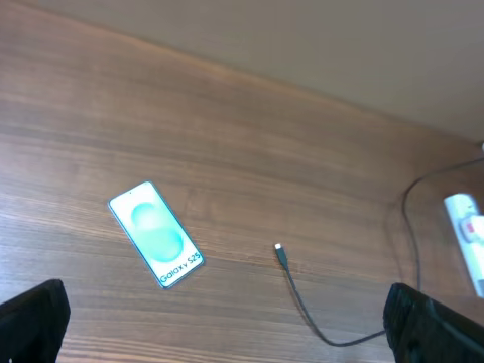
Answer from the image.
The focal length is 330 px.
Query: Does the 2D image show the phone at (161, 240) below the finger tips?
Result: No.
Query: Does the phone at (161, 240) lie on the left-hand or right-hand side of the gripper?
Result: The phone at (161, 240) is positioned to the gripper's left.
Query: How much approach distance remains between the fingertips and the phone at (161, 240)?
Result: The forward offset of the phone at (161, 240) from the gripper's fingertips along the gripper's pointing direction is 30.2 cm.
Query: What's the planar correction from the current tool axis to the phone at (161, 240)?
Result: The sideways and vertical offset from the gripper's axis to the phone at (161, 240) is 9.8 cm left and 20.1 cm down.
